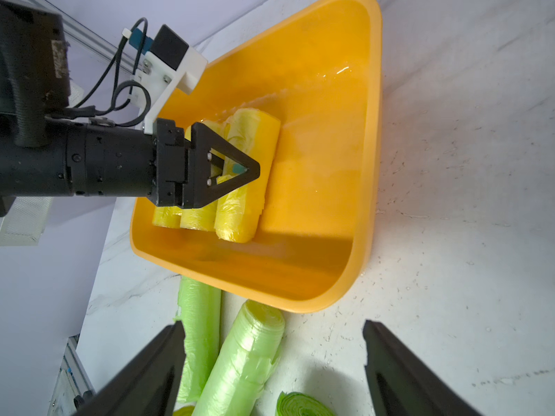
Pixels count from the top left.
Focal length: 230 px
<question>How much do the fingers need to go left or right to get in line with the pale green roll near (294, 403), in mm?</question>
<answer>19 to the right</answer>
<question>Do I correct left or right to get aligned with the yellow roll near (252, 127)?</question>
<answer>left</answer>
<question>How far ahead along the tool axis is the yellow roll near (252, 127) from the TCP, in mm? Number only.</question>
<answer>210</answer>
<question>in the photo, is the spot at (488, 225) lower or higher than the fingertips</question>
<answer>higher</answer>
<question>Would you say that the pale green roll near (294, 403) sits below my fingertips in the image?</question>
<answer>yes</answer>
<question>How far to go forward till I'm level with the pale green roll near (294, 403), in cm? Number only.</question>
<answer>4.2</answer>
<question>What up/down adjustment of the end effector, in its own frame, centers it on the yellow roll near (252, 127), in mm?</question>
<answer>41 up</answer>
